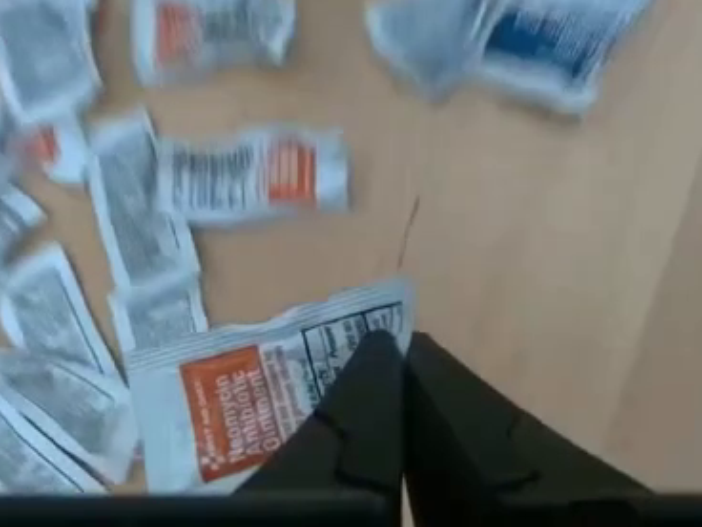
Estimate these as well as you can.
Input: Suppose the thin packet seen at (x=271, y=174) leans over sideways onto the white sachet seen at (x=71, y=400). Which side of the thin packet seen at (x=271, y=174) should be propped, right or left, camera's view?
Output: left
Input: To grab the white sachet seen at (x=71, y=400) from the side while staying clear of the thin packet seen at (x=271, y=174), approach from its left or right side, camera's view?
Output: left
Input: Treated as a south-up map, would the white sachet seen at (x=71, y=400) lie to the north of the thin packet seen at (x=271, y=174)?
Output: yes
